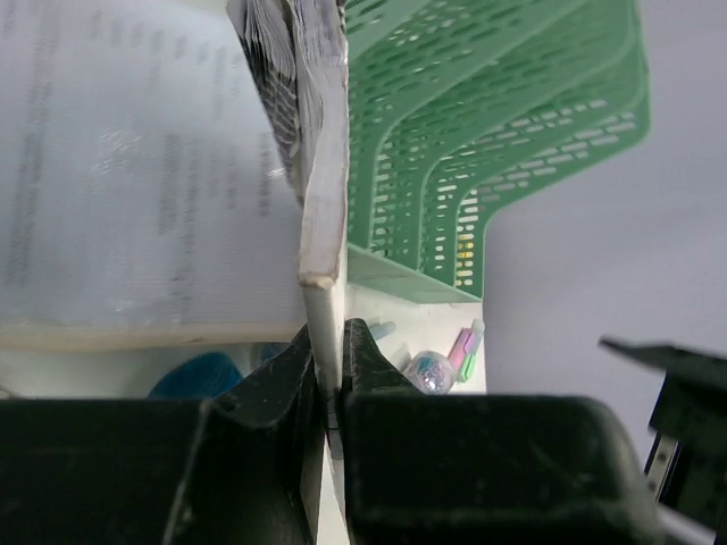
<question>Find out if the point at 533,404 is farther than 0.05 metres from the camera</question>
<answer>no</answer>
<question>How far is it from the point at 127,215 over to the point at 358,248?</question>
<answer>Approximately 0.168 metres.</answer>
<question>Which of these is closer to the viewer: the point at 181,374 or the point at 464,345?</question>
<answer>Pretty sure it's the point at 181,374.</answer>
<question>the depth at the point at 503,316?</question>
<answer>Estimated at 0.826 metres.</answer>
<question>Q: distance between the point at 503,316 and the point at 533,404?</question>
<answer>Looks like 0.837 metres.</answer>
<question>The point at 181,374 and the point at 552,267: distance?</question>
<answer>It's about 0.670 metres.</answer>
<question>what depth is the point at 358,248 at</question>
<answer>Depth: 0.358 metres.</answer>
